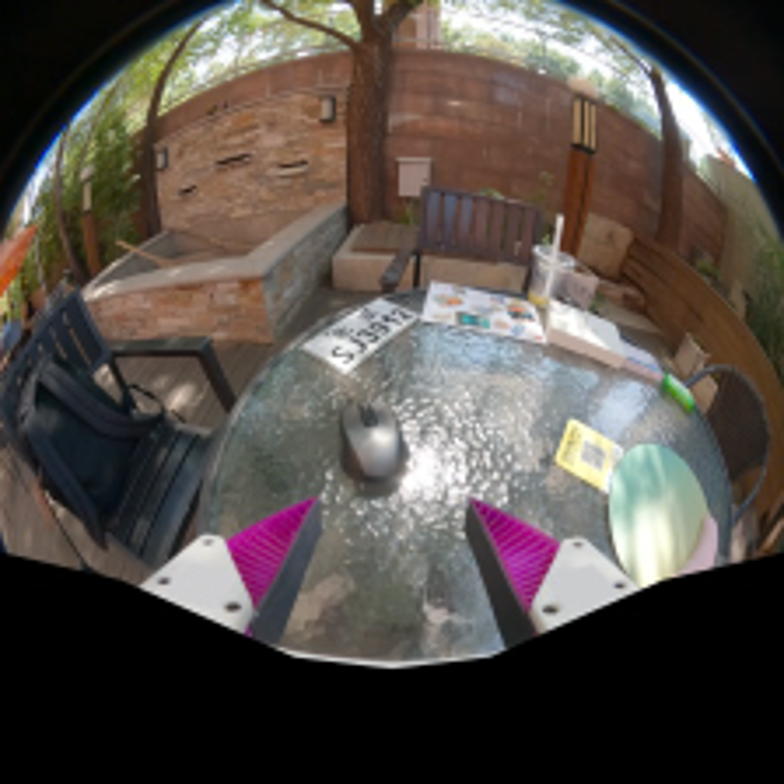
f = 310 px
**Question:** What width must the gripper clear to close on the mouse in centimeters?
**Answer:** 5.3 centimetres

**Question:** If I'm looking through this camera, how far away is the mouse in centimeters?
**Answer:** 26.4 centimetres

